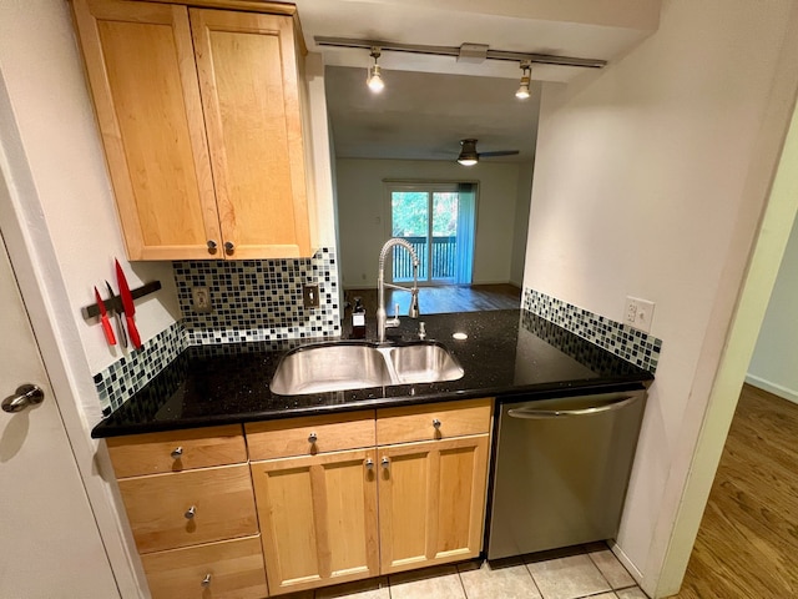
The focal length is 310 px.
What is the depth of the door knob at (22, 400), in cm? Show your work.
Opposite edges: (0, 405), (43, 390)
Actual size across the view: about 13.0 cm
Size in pixels = sqrt((43 - 0)^2 + (405 - 390)^2) = 46 px
Distance from the camera = focal length * actual size / size in pixels = 310 * 13.0 / 46 = 87.6 cm
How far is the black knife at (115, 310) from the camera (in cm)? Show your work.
Opposite edges: (107, 280), (126, 348)
Actual size across the view: about 24.2 cm
Size in pixels = sqrt((126 - 107)^2 + (348 - 280)^2) = 71 px
Distance from the camera = focal length * actual size / size in pixels = 310 * 24.2 / 71 = 105.7 cm
